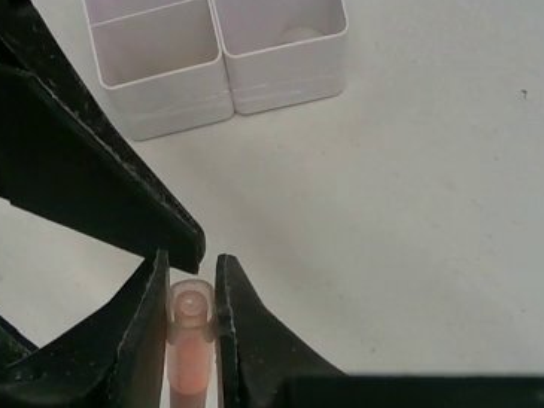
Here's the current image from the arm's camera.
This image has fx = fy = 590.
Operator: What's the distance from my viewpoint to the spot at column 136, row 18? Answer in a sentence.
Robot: The spot at column 136, row 18 has a depth from the camera of 0.433 m.
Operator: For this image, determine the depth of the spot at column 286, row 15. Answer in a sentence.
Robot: The photo places the spot at column 286, row 15 at a depth of 0.460 m.
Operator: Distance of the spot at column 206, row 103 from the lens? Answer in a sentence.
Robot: The range from the camera to the spot at column 206, row 103 is 0.461 m.
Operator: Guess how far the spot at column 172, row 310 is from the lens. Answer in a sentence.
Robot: The distance from the camera to the spot at column 172, row 310 comes out to 0.137 m.
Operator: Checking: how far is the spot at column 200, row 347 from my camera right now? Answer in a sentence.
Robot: Relative to the camera, the spot at column 200, row 347 sits at a depth of 0.148 m.
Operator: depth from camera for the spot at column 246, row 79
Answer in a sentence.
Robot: The spot at column 246, row 79 appears at a camera distance of 0.447 m.
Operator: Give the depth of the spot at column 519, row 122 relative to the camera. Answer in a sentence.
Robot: The camera is separated from the spot at column 519, row 122 by 0.460 m.
